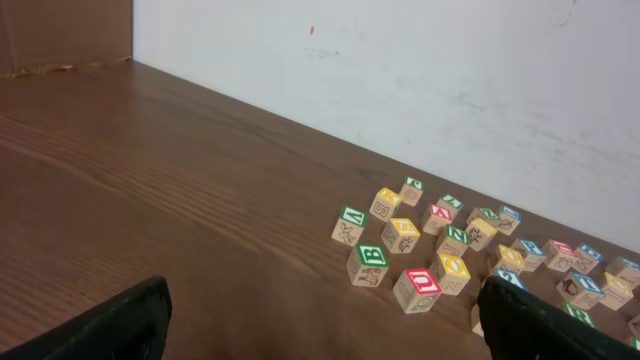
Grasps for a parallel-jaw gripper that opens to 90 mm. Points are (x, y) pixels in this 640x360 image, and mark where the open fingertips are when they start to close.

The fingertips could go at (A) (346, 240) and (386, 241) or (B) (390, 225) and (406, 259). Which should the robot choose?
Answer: B

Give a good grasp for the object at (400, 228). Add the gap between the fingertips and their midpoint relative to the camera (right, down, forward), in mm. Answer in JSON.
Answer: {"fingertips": [[373, 243], [421, 242]], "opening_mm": 70, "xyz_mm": [92, 75, 392]}

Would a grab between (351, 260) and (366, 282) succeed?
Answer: No

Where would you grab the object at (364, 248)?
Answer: [[343, 245], [376, 302]]

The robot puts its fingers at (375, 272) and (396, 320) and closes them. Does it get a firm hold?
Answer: No

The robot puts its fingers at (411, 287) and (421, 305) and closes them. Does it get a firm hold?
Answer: No

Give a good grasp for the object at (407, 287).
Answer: [[392, 274], [422, 322]]

